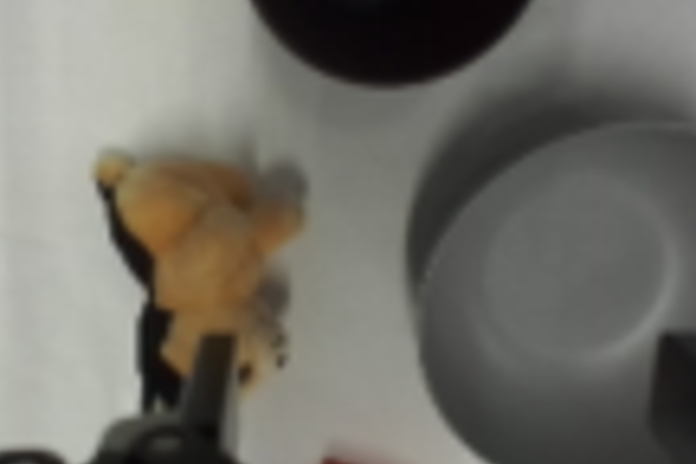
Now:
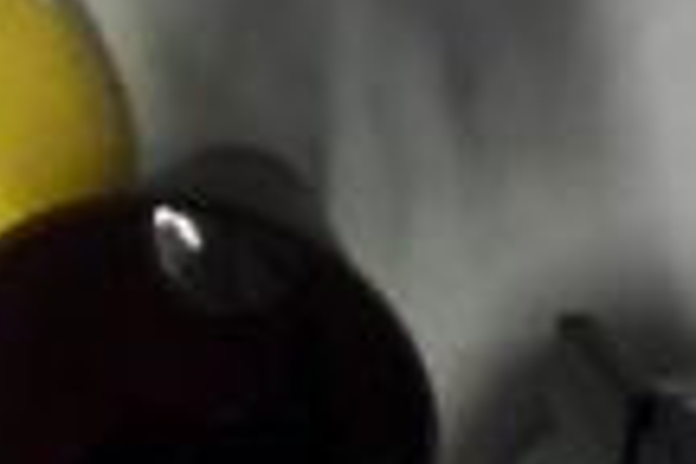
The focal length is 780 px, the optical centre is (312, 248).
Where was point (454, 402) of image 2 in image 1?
[467, 124]
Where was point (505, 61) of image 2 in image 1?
out of view
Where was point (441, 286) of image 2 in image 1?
hidden
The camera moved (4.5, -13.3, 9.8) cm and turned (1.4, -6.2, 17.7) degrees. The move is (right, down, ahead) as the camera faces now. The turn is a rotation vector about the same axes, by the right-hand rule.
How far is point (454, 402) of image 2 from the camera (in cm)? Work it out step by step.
In image 1: (467, 124)
Lens distortion: small
With the camera's turn undone = (467, 124) rotated by (-1.4, 6.2, -17.7) degrees = (511, 85)
Shift in y = 85 - 402 = -317 px
Pixels from centre = 85 - 248 = -163 px
Depth = (focal length · move down - pixels from centre · move ahead) / shift = (780 · (-13.3) - (-163) · 9.8) / (-317) = (-10374 - (-1597.4)) / (-317) = -8776.6 / (-317) = 27.7 cm
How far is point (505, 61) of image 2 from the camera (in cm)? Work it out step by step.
In image 1: out of view, so can't triangulate
Depth ≈ 24.1 cm
